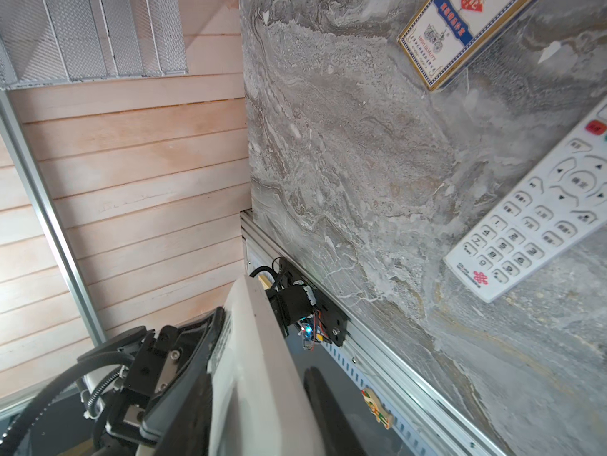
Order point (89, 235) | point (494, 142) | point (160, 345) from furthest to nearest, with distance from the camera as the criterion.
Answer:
point (89, 235) > point (494, 142) > point (160, 345)

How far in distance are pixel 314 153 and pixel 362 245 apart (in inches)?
5.91

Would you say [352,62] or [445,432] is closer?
[352,62]

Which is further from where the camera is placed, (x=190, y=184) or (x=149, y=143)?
(x=190, y=184)

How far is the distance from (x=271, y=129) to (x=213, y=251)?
1.276ft

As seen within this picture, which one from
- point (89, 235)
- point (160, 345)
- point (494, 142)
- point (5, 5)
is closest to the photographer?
point (160, 345)

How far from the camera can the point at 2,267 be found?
465mm

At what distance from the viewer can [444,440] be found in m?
0.39

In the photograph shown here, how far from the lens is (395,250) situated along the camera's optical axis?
36.7 cm

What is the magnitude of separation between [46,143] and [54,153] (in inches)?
0.84

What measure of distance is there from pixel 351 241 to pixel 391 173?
121 mm

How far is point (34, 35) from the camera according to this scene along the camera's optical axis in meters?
0.35

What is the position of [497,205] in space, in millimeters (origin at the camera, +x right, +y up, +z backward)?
(148, 17, -249)

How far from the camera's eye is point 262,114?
541mm

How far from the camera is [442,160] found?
0.963 feet

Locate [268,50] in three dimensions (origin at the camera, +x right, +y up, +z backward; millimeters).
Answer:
(-62, 283, -471)

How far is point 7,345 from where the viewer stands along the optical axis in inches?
20.43

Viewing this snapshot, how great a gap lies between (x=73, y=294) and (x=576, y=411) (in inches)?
30.15

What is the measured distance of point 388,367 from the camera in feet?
1.44

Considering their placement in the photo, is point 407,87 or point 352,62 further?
point 352,62

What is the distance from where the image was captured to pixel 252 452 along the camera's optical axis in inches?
2.53

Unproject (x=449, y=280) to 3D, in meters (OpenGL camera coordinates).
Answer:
(0.147, -0.051, -0.323)

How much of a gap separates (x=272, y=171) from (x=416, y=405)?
426 mm
